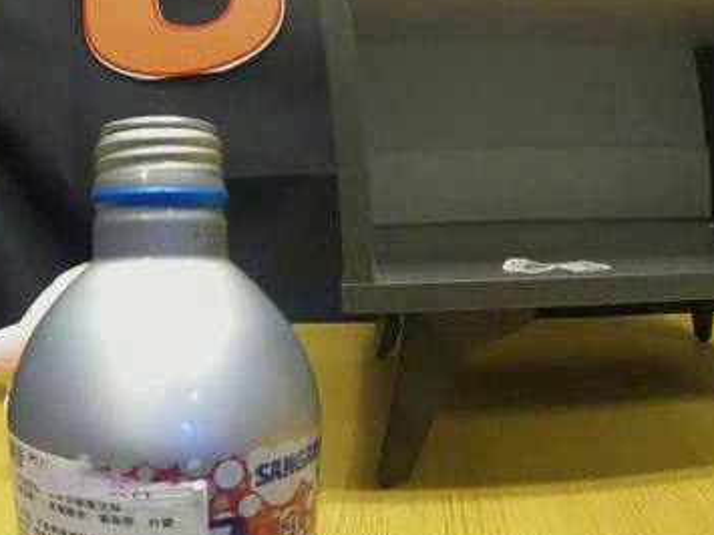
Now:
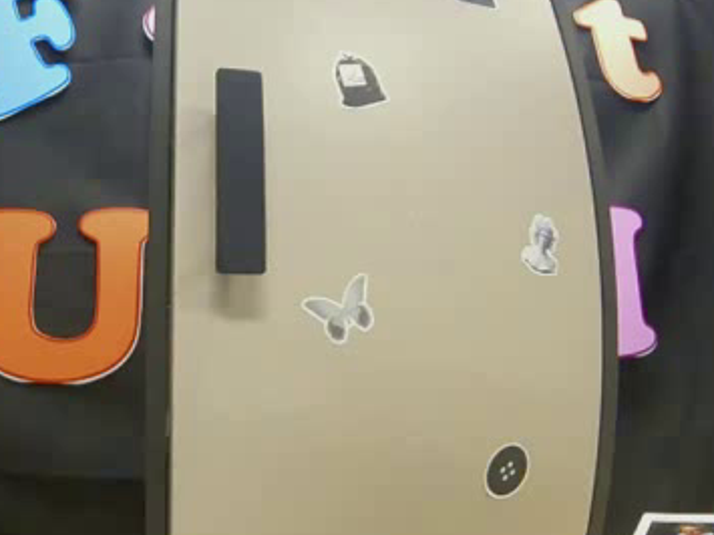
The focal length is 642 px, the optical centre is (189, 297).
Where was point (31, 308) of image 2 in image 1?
[155, 1]
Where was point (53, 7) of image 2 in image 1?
out of view
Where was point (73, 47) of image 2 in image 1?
out of view
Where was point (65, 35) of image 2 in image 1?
out of view
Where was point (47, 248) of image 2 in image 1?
out of view
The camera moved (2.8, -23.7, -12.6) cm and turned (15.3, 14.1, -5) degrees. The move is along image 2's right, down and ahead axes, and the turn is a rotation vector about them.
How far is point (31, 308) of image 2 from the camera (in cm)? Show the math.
In image 1: (155, 1)
Lens distortion: too large to triangulate
Estimated depth ≈ 89.7 cm
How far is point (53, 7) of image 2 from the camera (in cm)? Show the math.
In image 1: out of view, so can't triangulate
Estimated depth ≈ 102.6 cm
